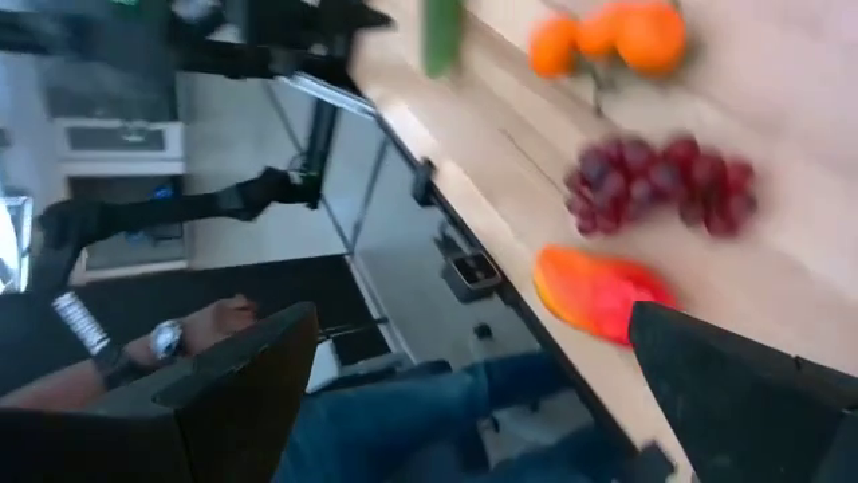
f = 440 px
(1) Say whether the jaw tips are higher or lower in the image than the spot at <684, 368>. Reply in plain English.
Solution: In the image, the jaw tips appear higher than the spot at <684, 368>.
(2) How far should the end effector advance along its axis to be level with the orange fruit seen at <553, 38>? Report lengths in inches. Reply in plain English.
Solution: Measured along the approach axis, the fingertips are short of the orange fruit seen at <553, 38> by 10 in.
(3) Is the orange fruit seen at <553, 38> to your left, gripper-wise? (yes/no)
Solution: No.
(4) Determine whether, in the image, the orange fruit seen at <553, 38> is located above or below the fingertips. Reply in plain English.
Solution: The orange fruit seen at <553, 38> appears above the fingertips in the image.
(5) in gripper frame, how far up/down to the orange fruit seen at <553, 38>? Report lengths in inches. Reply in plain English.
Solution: The up/down offset of the orange fruit seen at <553, 38> from the tool axis, in gripper coordinates, is 3 in up.
